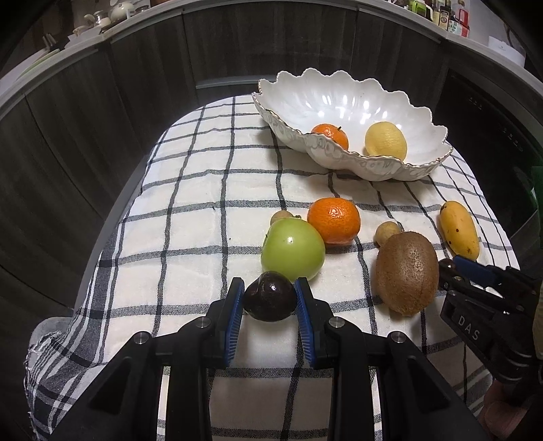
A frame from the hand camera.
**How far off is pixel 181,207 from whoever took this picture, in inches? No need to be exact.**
About 8 in

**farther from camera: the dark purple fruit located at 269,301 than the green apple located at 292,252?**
No

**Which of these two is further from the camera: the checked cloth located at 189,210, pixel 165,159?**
Pixel 165,159

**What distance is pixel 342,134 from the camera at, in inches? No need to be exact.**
About 8 in

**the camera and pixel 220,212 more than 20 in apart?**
No

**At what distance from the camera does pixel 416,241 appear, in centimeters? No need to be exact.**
About 13 cm

